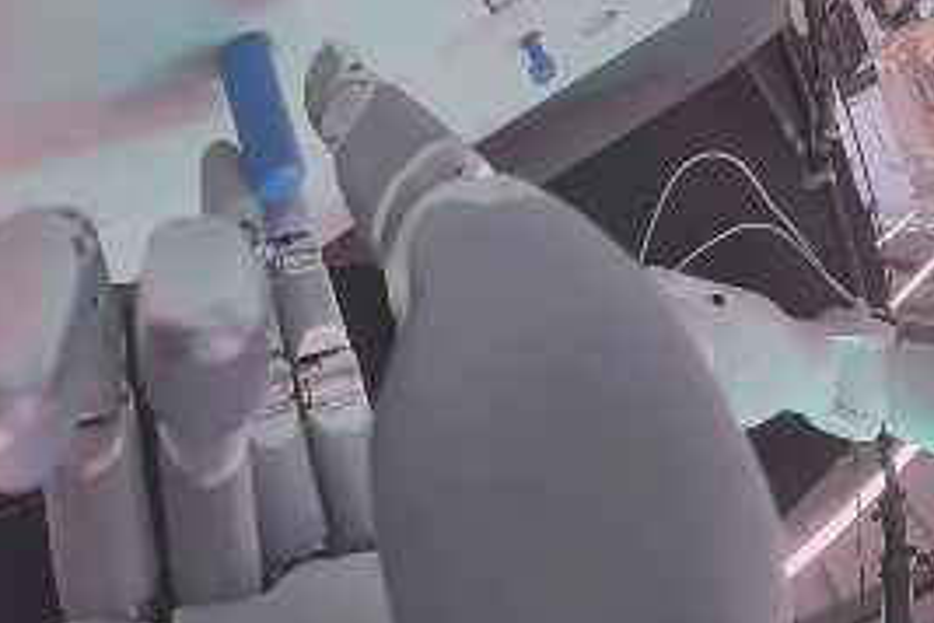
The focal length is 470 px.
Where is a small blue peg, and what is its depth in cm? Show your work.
Pixel: (257, 117)
Edge pixels: (242, 37), (283, 204)
Span in pixels = sqrt((283 - 242)**2 + (204 - 37)**2) = 172 px
True span ~ 4.7 cm
Distance = focal length * true span / span in pixels = 470 * 4.7 / 172 = 12.8 cm
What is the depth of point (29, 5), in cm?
8.7
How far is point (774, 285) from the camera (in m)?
0.609
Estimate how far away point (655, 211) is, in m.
0.655
